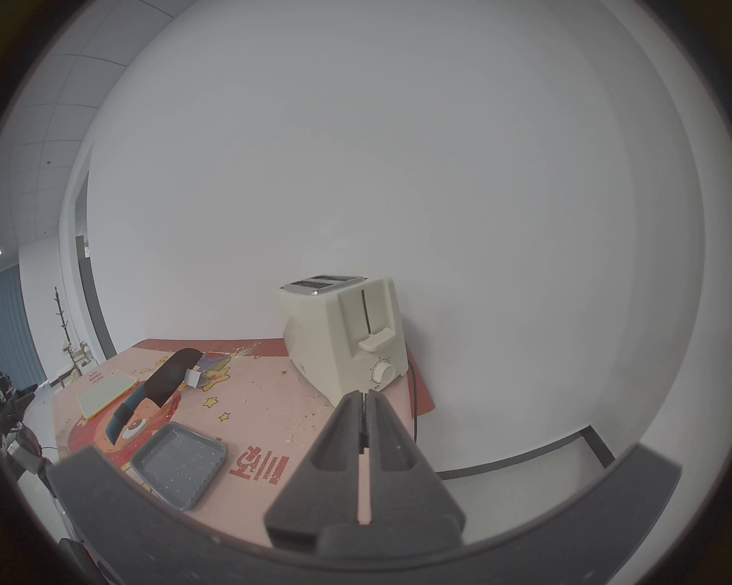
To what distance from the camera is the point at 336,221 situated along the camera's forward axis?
0.418 metres

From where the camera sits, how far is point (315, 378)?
0.273 metres

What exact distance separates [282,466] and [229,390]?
0.701ft

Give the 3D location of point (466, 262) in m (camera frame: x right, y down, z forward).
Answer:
(0.221, -0.065, 0.401)

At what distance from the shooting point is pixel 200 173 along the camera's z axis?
42.2 cm

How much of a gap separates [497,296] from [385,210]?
32.2cm

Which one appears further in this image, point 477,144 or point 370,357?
point 477,144

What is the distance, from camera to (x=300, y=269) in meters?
0.455

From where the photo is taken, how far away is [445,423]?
1.727 ft

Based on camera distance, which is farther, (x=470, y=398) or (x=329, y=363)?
(x=470, y=398)

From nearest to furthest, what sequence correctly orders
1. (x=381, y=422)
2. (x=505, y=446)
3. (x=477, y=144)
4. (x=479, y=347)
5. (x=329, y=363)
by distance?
(x=381, y=422)
(x=329, y=363)
(x=477, y=144)
(x=479, y=347)
(x=505, y=446)

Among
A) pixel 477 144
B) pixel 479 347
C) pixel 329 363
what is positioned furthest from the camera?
pixel 479 347

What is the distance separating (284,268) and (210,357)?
1.073ft

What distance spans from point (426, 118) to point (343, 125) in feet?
0.599

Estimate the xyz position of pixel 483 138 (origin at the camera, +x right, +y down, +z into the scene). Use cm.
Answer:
(25.9, -33.8, 32.6)

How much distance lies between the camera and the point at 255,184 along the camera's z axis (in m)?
0.416

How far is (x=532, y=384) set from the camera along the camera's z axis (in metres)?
0.450

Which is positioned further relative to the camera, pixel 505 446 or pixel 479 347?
pixel 505 446

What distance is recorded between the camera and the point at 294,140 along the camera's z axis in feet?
1.243

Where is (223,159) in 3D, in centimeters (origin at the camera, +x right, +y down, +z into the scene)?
(-38.9, -36.5, 40.5)

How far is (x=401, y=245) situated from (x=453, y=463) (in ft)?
2.775

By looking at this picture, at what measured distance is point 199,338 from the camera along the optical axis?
57.0cm

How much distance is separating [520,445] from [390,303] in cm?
87.2
